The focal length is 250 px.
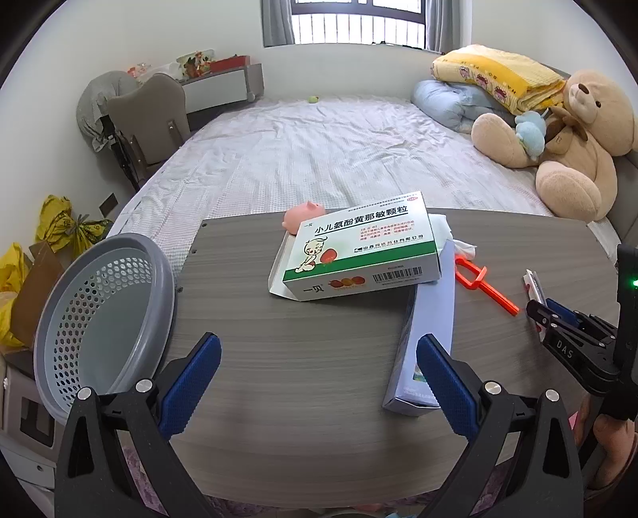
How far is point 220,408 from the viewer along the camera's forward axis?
158 mm

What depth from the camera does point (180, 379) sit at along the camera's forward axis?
0.071m

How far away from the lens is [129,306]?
12.64 inches

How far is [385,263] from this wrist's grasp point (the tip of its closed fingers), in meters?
0.070

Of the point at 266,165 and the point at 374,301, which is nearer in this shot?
the point at 374,301

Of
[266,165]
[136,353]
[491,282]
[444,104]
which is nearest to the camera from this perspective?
[136,353]

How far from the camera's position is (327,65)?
3.972 feet

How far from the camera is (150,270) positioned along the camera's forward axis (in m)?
0.288

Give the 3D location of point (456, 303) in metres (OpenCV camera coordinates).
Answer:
(0.134, 0.036, 0.210)

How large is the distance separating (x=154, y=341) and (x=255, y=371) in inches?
3.74

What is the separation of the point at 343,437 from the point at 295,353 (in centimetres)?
7.8

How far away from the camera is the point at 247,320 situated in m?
0.210

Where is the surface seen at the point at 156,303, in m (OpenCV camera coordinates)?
(-0.151, 0.034, 0.189)

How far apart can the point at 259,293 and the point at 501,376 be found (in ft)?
0.796

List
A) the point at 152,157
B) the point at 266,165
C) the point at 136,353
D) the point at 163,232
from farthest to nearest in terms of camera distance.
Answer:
the point at 152,157, the point at 266,165, the point at 163,232, the point at 136,353

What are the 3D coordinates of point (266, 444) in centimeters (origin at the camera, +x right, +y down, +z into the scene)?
(-3.8, 13.0, 14.0)

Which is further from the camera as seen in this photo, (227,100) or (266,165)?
(227,100)

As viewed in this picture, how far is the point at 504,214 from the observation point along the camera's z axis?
302 mm

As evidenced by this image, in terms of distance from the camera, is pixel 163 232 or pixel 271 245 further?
pixel 163 232

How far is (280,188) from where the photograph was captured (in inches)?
20.44

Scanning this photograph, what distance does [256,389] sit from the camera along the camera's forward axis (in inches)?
6.67

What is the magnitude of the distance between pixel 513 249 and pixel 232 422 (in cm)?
37.2

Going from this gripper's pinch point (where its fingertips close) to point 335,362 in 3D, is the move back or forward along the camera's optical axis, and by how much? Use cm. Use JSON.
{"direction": "forward", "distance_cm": 5.2}

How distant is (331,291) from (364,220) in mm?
67

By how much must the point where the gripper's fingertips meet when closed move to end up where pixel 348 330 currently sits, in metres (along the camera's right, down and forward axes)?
(0.025, 0.019, 0.071)

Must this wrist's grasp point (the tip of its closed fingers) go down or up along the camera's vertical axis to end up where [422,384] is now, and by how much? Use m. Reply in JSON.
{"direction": "down", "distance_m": 0.037}

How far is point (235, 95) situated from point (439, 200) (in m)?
1.182
